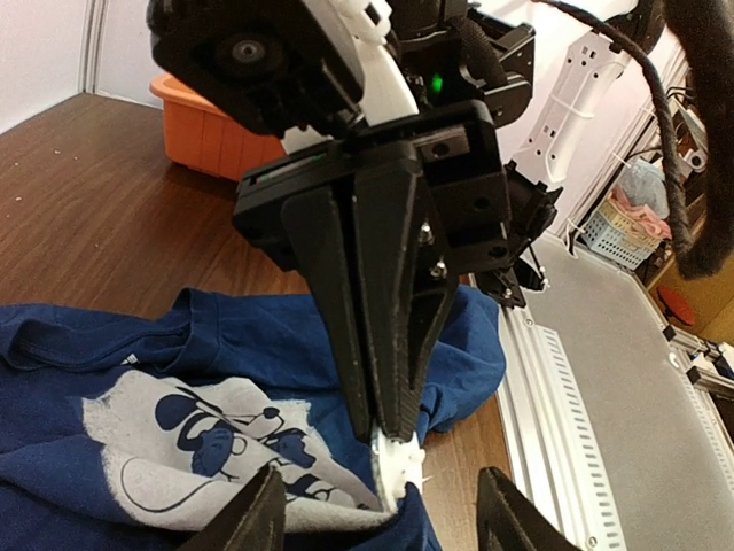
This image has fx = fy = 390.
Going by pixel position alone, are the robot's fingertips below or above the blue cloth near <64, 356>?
The robot's fingertips appear below the blue cloth near <64, 356> in the frame.
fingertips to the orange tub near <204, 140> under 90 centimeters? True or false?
True
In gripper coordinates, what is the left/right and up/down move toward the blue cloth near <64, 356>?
You'd move 204 millimeters to the left and 33 millimeters down.
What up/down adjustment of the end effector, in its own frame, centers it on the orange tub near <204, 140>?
It's 78 millimeters up in the gripper's frame.
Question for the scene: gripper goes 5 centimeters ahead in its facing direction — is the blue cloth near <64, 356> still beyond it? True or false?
True
